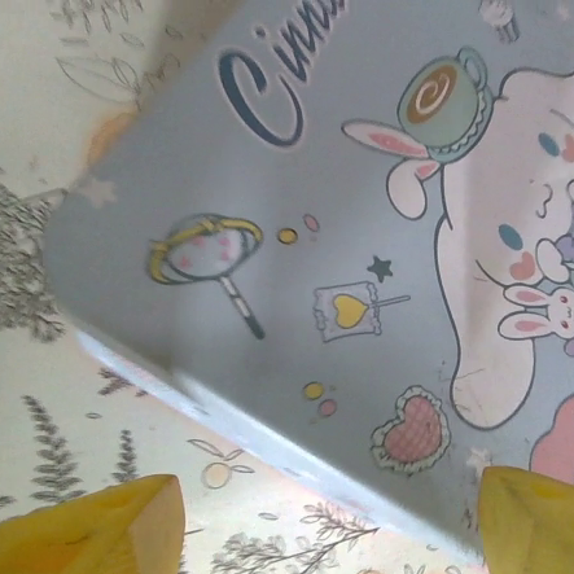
Q: With respect to the gripper, is the tin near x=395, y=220 located on the left or on the right?
Options: left | right
A: right
Q: According to the camera on the gripper, do we move up or down to point at the tin?
Options: down | up
A: up
Q: how far forward along the tool axis is the tin relative to the finger tips
Options: 1.3 cm | 2.3 cm | 7.2 cm | 4.0 cm
A: 4.0 cm
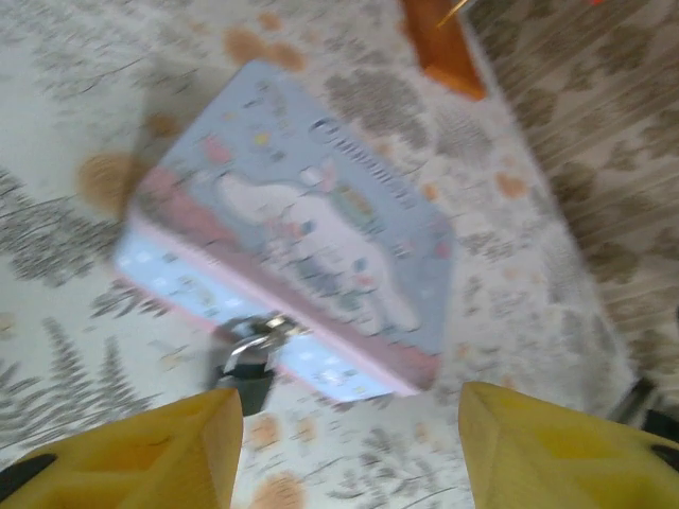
Q: With respect to the gripper, is the dark block near x=253, y=370 located on the left or on the right?
Options: left | right
A: left
Q: how far forward along the tool axis is the dark block near x=253, y=370 relative to the finger tips
Options: 2.0 cm | 9.4 cm | 4.3 cm | 0.9 cm
A: 9.4 cm
